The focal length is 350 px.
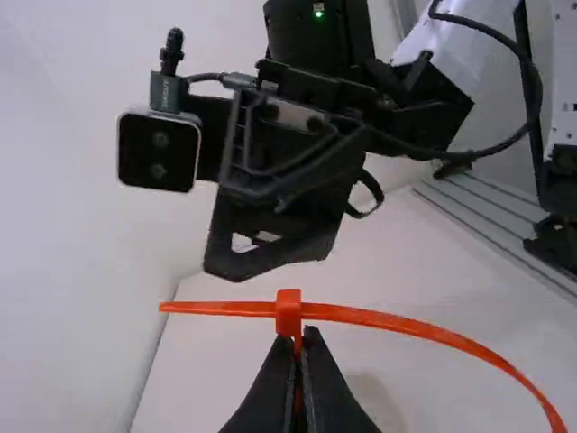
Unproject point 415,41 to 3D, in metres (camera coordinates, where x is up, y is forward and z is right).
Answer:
(0.144, 0.283, 0.096)

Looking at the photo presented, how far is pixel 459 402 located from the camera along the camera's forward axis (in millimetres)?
395

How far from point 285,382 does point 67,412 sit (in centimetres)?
56.9

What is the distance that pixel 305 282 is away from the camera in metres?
0.730

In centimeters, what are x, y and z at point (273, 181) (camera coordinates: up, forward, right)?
(1.3, 12.4, -0.8)

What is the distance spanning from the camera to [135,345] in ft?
2.242

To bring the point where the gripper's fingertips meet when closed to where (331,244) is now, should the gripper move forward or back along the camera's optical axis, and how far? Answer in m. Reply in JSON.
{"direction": "forward", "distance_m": 0.086}

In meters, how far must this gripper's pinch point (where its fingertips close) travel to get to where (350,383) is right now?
0.424

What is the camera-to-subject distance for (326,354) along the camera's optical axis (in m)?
0.077

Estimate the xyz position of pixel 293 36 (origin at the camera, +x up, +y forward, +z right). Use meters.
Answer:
(0.120, 0.228, -0.002)

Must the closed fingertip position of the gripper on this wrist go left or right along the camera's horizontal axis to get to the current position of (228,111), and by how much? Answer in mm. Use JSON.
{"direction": "left", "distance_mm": 38}

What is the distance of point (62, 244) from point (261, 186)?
2.082ft

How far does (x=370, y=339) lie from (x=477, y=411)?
0.565 feet

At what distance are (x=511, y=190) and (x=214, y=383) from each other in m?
0.640

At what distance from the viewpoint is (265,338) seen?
2.032 ft

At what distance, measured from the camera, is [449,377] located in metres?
0.426

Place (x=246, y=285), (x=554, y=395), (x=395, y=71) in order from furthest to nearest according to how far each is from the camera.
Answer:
1. (x=246, y=285)
2. (x=554, y=395)
3. (x=395, y=71)

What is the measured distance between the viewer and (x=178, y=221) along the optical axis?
0.918 metres

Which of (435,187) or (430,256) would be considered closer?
(430,256)

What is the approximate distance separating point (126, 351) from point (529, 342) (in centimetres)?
64.7

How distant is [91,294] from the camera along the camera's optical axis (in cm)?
62.8

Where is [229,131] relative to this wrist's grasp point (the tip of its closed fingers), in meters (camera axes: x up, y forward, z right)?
(0.069, 0.043, -0.027)

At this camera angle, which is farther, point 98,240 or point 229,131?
point 98,240

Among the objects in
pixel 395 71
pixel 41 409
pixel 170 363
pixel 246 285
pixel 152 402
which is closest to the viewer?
pixel 395 71

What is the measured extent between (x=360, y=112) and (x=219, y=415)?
19.40 inches

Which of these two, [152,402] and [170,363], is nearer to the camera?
[152,402]

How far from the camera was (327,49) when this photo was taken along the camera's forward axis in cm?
23.0
